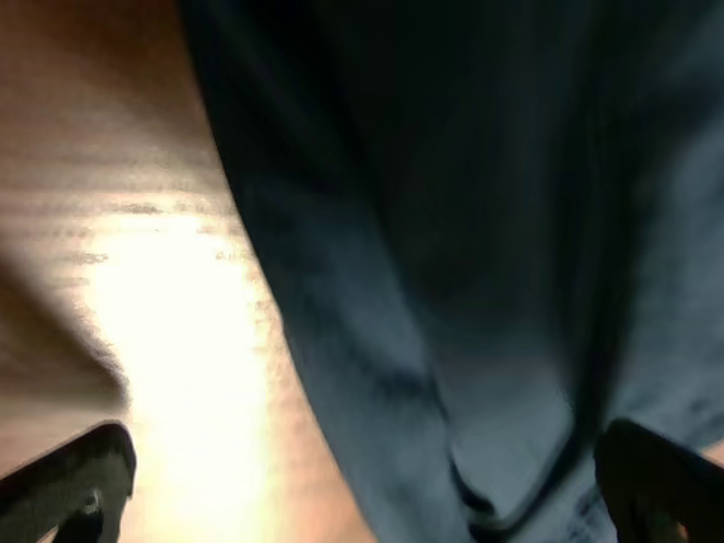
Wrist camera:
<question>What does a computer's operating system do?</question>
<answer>It manages the computer's hardware and lets other programs run on it.</answer>
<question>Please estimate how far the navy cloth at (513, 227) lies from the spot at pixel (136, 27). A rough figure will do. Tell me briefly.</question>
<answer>Straight line: 8 cm.</answer>
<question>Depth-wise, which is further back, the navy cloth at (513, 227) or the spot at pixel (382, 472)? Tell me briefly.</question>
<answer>Probably the spot at pixel (382, 472).</answer>
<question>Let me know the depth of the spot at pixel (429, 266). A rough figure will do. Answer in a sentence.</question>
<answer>The camera is 11 cm from the spot at pixel (429, 266).</answer>
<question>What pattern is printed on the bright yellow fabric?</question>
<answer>The fabric is dark bluish-grey, not yellow.</answer>
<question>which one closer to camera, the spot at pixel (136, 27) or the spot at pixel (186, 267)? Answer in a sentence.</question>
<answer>Pretty sure it's the spot at pixel (136, 27).</answer>
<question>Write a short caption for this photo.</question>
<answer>A blurry close-up of dark, folded fabric on a shiny brown surface.</answer>
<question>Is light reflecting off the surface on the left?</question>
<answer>Yes, there is a bright glare on the left side of the surface.</answer>
